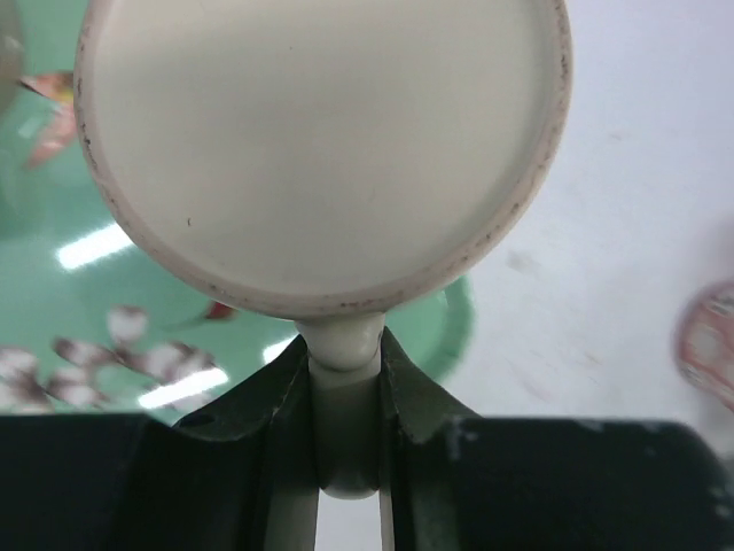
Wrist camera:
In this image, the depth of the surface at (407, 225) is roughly 9.2 cm.
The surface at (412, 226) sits 9.2 cm from the camera.
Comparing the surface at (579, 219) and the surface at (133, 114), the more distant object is the surface at (579, 219).
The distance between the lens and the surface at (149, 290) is 22.1 cm.
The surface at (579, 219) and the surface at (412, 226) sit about 24.0 cm from each other.
